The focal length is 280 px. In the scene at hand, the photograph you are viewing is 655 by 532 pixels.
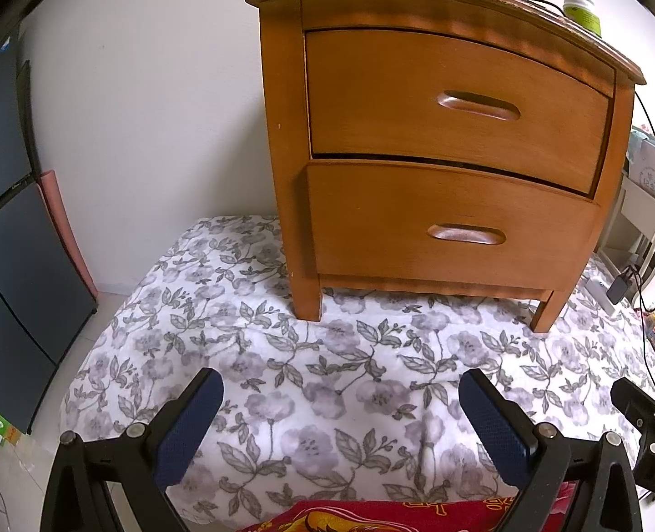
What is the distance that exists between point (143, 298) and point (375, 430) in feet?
1.614

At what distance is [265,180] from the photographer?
86.7cm

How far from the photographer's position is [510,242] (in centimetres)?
26.0

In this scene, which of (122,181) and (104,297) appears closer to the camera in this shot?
(122,181)

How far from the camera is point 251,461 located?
0.249 metres

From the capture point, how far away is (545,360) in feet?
1.033

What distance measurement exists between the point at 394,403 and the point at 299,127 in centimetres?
33.2

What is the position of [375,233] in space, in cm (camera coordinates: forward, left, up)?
(28.5, -5.0, 3.4)

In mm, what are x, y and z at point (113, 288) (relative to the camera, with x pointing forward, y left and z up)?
(1198, 1173, -94)

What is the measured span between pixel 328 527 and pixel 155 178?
116.5cm

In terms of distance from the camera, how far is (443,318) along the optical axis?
0.401m

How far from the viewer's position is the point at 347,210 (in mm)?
276

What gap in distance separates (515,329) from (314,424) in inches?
13.47

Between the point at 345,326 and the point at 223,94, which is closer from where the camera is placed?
the point at 345,326

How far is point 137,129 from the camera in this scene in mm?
790

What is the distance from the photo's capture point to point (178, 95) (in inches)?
27.97

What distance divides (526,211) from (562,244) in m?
0.076

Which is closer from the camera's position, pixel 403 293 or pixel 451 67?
pixel 451 67

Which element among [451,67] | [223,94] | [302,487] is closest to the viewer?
[451,67]

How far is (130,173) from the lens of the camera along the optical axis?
2.970 feet

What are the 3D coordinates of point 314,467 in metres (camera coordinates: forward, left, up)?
(0.244, 0.016, -0.216)

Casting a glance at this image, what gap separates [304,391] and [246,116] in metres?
0.780

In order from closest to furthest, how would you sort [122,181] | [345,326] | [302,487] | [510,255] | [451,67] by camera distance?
[451,67], [302,487], [510,255], [345,326], [122,181]
